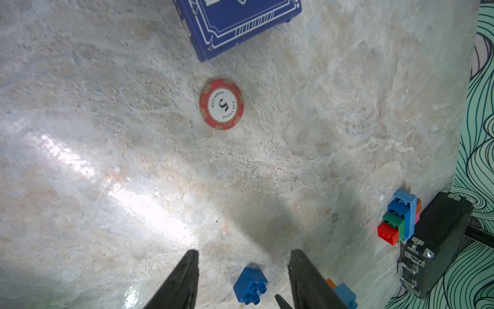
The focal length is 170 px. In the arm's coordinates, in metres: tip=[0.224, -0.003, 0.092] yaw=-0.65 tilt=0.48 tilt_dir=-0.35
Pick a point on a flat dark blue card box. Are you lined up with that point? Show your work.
Flat dark blue card box: pixel (240, 21)
Where the gripper would land: (204, 186)
Gap right in the picture: about 0.030 m
Gap up in the picture: about 0.124 m
Picture right, in the arm's axes = (cos(yaw), sin(yaw)) = (cos(-0.65), sin(-0.65)) = (0.796, -0.605)
Picture up, in the arm's axes = (-sin(yaw), cos(yaw)) = (0.605, 0.796)
Move = gap right * picture right + gap up * picture up = 0.030 * (0.796, -0.605) + 0.124 * (0.605, 0.796) = (0.099, 0.081) m
Target = tip + move = (0.224, -0.003) + (0.099, 0.081) = (0.323, 0.078) m
Distance to move = sqrt(0.099^2 + 0.081^2) = 0.128 m
Lined up (within 0.02 m)? 0.128 >= 0.02, so no
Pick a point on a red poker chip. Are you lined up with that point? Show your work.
Red poker chip: pixel (221, 103)
Where the gripper would land: (204, 186)
Gap right in the picture: about 0.020 m
Gap up in the picture: about 0.072 m
Picture right, in the arm's axes = (cos(yaw), sin(yaw)) = (cos(-0.65), sin(-0.65)) = (0.796, -0.605)
Picture up, in the arm's axes = (-sin(yaw), cos(yaw)) = (0.605, 0.796)
Move = gap right * picture right + gap up * picture up = 0.020 * (0.796, -0.605) + 0.072 * (0.605, 0.796) = (0.059, 0.045) m
Target = tip + move = (0.224, -0.003) + (0.059, 0.045) = (0.283, 0.042) m
Distance to move = sqrt(0.059^2 + 0.045^2) = 0.074 m
Lined up (within 0.02 m)? 0.074 >= 0.02, so no
